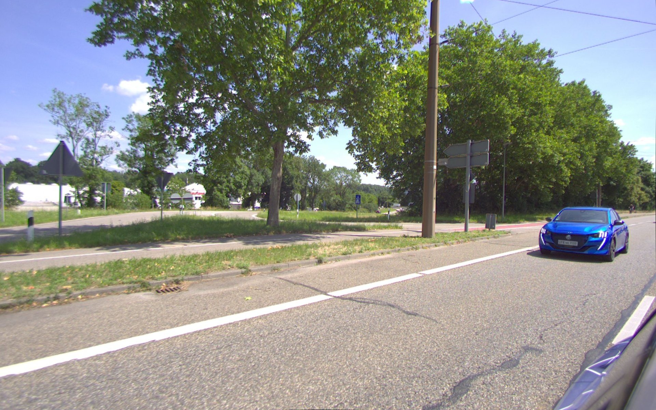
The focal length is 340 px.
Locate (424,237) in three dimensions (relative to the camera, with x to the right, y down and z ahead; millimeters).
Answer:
(3895, 1356, 13114)

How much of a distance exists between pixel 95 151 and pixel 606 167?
220 ft

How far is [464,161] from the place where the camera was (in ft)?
54.4

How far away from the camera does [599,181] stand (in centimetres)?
5055

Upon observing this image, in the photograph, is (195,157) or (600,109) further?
(600,109)

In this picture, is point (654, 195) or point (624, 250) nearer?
point (624, 250)

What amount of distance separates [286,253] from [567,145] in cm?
2817

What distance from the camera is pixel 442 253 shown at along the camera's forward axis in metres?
10.0

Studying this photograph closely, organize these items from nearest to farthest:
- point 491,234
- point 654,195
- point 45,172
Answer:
point 45,172 → point 491,234 → point 654,195

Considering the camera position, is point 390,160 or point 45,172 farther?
point 390,160

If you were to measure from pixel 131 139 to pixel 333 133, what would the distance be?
865cm

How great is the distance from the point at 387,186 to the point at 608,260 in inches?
1273

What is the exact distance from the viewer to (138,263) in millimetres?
6804

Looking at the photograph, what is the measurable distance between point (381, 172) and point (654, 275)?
2604 cm

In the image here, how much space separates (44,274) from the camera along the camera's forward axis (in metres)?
5.96

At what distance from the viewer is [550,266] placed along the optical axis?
317 inches

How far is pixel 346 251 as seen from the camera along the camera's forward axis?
362 inches

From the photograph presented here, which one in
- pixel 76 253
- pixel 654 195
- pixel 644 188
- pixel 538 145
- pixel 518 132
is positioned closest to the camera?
pixel 76 253

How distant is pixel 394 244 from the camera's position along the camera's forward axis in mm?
10645

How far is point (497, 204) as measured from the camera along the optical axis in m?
39.2

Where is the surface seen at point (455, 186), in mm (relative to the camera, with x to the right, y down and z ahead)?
(14137, -1567, 36452)

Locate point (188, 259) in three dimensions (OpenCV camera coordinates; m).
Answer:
(-2.96, 1.24, 7.44)

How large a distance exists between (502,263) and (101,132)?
48.0 meters
